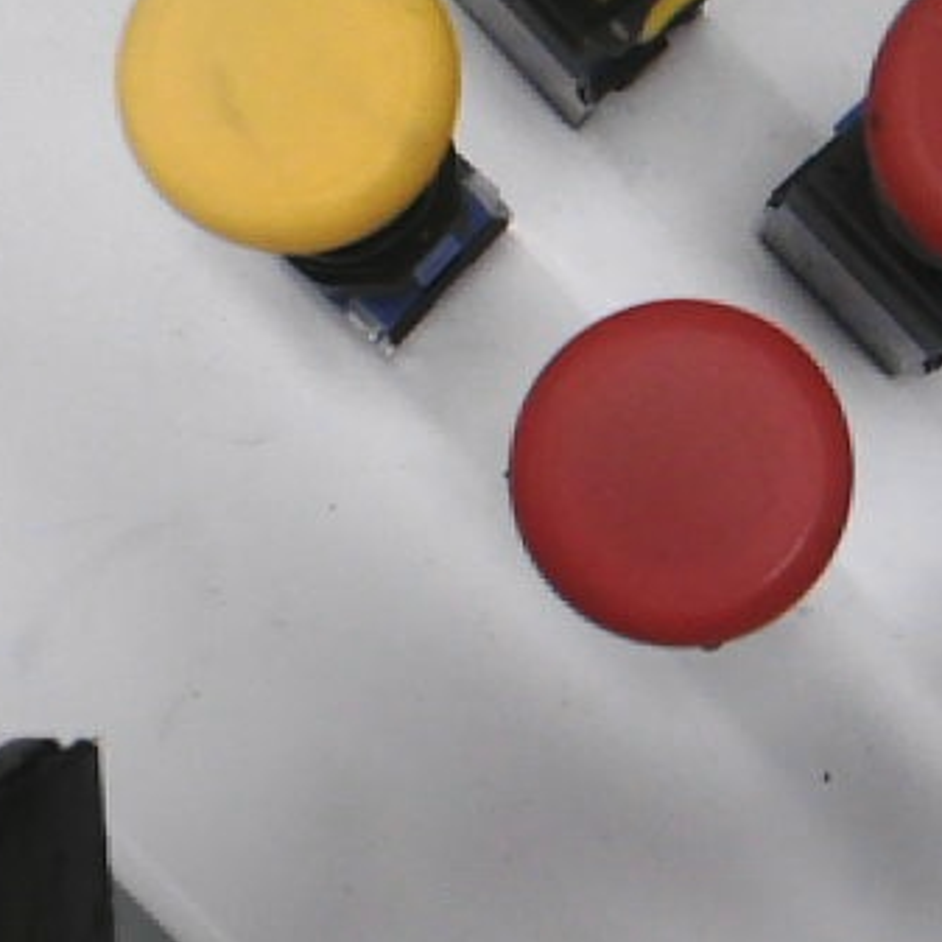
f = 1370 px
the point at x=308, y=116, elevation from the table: 0.074 meters.
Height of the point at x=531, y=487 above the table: 0.074 meters.
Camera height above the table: 0.224 meters.
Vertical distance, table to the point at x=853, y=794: 0.000 meters.
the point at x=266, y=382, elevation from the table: 0.000 meters.
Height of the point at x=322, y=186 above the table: 0.074 meters.
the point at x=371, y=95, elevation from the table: 0.074 meters.
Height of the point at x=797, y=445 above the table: 0.075 meters.
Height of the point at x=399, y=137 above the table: 0.074 meters.
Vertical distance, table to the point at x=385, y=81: 0.074 meters.
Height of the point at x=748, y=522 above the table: 0.076 meters.
